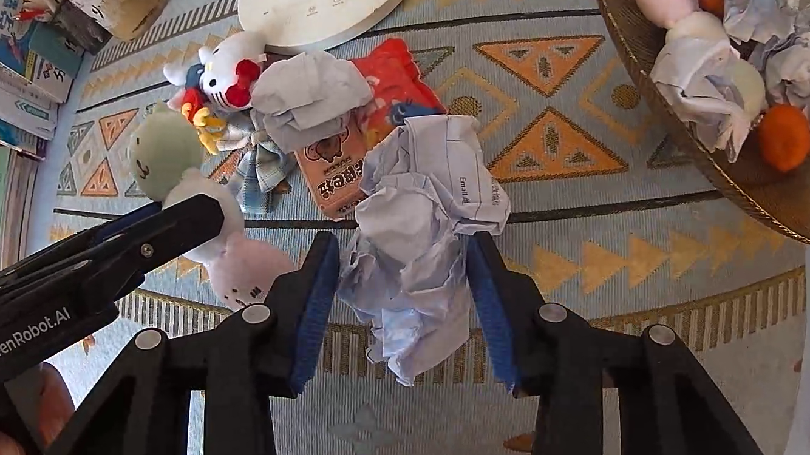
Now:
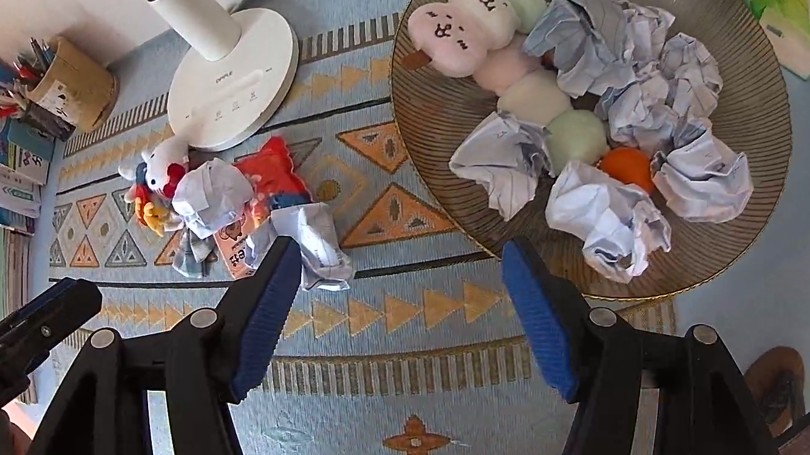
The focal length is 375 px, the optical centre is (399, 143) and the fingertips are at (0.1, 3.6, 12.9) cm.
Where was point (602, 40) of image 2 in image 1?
out of view
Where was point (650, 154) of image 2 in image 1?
[806, 114]
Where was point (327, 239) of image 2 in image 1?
[480, 164]
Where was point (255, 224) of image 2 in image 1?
[370, 138]
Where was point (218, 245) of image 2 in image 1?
[302, 168]
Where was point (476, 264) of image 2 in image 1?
[644, 213]
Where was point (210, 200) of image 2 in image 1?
[314, 94]
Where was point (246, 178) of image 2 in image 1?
[363, 76]
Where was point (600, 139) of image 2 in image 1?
[761, 91]
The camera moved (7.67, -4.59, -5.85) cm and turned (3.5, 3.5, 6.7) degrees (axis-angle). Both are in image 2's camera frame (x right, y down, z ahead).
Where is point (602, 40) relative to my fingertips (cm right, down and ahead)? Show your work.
Match in image 1: out of view, so can't triangulate
Estimated depth ≈ 19.0 cm
Right of the camera ≈ 11.9 cm
Down from the camera ≈ -6.0 cm
Offset = (right, down, depth) - fingertips = (11.9, -6.0, 19.0) - (0.1, 3.6, 12.9) = (11.8, -9.6, 6.1) cm
Between the fingers? no
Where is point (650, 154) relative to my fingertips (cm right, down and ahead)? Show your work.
Match in image 1: (806, 114)
Lens distortion: too large to triangulate
Estimated depth ≈ 19.6 cm
Right of the camera ≈ 15.7 cm
Down from the camera ≈ 0.7 cm
Offset = (right, down, depth) - fingertips = (15.7, 0.7, 19.6) - (0.1, 3.6, 12.9) = (15.6, -2.9, 6.7) cm
Between the fingers? no
